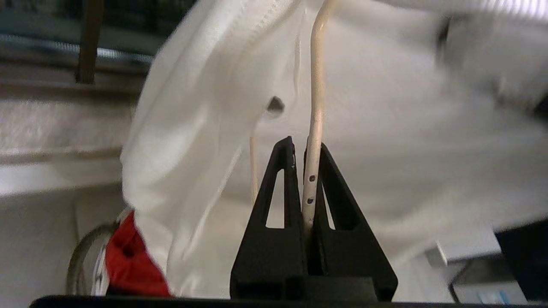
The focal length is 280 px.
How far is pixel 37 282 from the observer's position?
1.872ft

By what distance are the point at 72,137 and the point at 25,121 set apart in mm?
63

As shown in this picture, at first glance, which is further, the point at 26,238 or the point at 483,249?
the point at 483,249

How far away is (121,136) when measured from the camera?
0.519 m

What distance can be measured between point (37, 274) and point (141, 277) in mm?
367

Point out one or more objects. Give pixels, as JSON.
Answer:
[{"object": "hanger", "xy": [314, 128]}]

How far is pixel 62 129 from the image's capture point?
0.460 meters

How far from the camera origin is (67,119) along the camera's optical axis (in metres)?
0.468

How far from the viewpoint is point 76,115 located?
478 millimetres

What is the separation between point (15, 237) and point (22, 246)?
24 millimetres

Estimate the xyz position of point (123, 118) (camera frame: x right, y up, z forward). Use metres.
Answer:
(-0.285, 0.074, 0.531)

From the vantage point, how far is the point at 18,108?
431mm

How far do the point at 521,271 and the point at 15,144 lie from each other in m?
0.963

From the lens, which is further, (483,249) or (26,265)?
(483,249)

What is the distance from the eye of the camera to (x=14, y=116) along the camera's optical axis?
1.396 feet

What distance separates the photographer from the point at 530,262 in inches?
22.18

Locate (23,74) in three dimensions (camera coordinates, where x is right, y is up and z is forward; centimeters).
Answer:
(-37.1, 12.2, 41.4)
